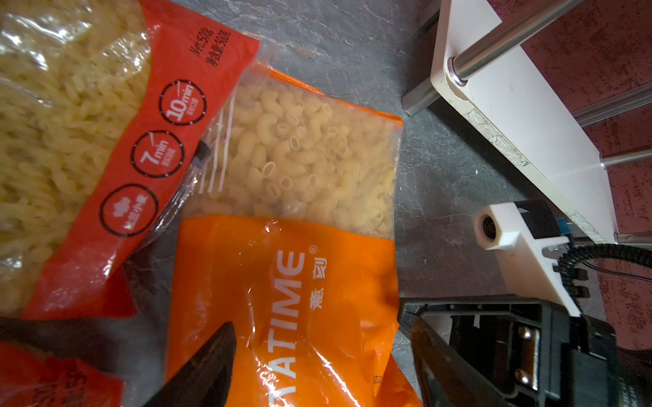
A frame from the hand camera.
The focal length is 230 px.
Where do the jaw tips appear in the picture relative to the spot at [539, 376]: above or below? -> Above.
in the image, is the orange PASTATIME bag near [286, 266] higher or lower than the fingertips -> Higher.
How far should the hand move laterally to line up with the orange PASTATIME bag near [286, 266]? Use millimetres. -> Left: 20 mm.
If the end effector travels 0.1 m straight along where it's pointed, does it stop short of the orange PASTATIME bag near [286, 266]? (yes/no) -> No.
